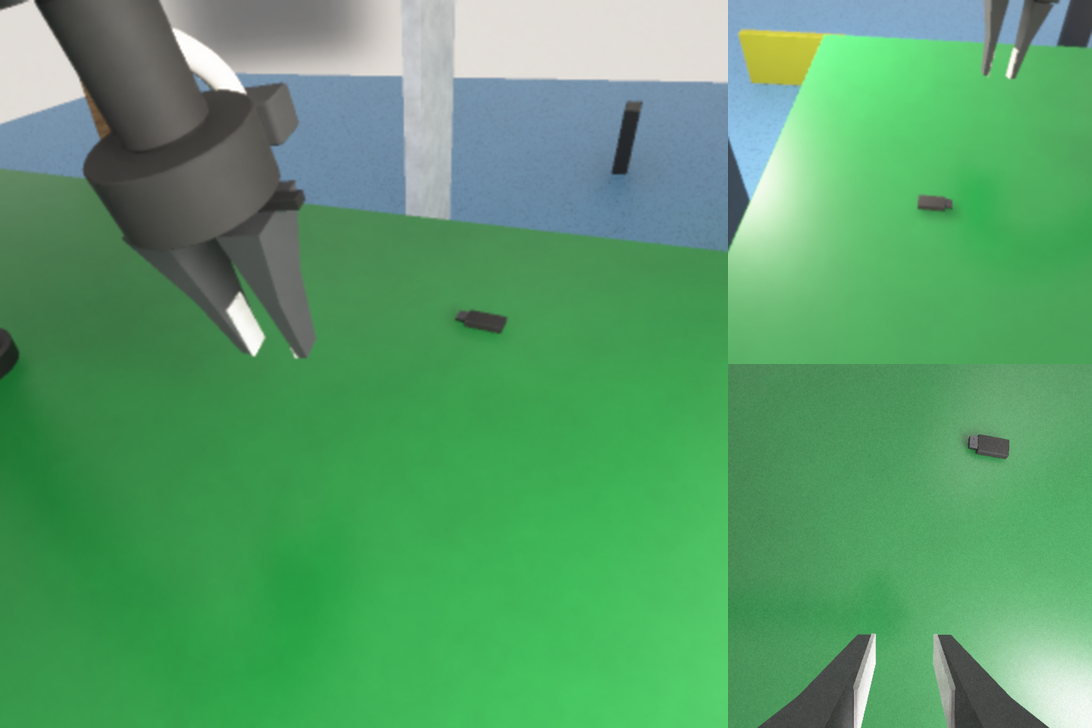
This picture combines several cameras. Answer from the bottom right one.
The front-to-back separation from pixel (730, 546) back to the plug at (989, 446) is five centimetres.
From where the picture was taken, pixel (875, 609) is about nineteen centimetres away.
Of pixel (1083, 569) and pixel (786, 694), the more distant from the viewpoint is pixel (1083, 569).
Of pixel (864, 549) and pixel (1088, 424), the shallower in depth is pixel (864, 549).
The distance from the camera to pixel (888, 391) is twenty-three centimetres.
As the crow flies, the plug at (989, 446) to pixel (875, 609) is twenty centimetres.
